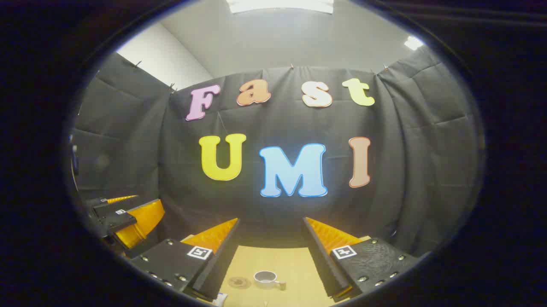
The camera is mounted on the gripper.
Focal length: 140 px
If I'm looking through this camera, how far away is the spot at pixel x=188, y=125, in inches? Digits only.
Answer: 31.3
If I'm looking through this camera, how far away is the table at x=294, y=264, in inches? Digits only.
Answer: 19.1
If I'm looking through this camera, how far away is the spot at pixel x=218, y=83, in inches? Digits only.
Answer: 32.6
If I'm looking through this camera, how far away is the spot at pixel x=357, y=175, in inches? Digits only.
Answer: 24.1
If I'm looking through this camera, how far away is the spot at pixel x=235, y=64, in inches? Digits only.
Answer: 72.2
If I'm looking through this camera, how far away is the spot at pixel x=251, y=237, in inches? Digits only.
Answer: 26.2
